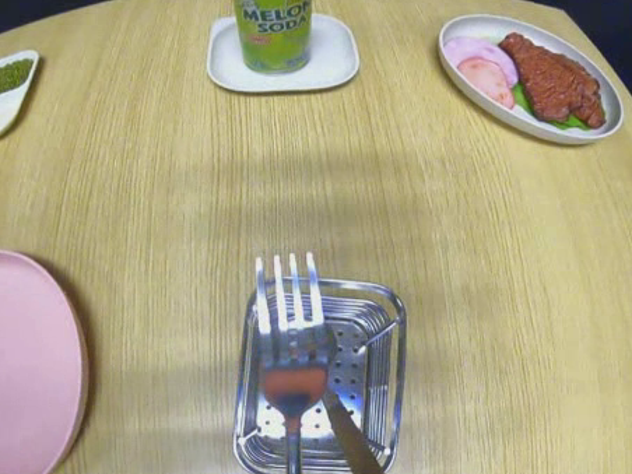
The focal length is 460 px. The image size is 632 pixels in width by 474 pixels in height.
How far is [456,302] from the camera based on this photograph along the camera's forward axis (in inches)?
12.08

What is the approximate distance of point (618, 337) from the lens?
299 mm

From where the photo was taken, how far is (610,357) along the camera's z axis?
0.293 m

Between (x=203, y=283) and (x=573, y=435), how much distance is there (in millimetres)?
301

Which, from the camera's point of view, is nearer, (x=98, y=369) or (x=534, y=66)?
(x=98, y=369)

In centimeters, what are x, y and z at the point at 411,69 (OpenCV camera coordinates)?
(8.8, -18.6, 40.0)

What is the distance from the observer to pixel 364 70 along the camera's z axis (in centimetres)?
39.7

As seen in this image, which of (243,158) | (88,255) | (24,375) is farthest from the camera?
(243,158)

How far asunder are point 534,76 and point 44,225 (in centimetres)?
44.6

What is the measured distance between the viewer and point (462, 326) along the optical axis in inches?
11.81

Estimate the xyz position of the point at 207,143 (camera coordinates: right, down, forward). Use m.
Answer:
(-0.085, -0.090, 0.361)

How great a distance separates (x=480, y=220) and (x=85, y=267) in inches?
11.74

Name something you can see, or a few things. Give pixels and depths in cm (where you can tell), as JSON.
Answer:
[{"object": "square wire holder", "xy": [372, 313]}, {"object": "steel fork", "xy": [292, 348], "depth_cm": 16.6}]

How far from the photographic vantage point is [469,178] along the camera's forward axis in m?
0.349

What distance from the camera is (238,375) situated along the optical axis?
0.933 ft

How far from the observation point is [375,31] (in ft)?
1.398

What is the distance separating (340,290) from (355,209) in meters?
0.071

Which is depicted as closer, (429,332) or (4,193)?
(429,332)
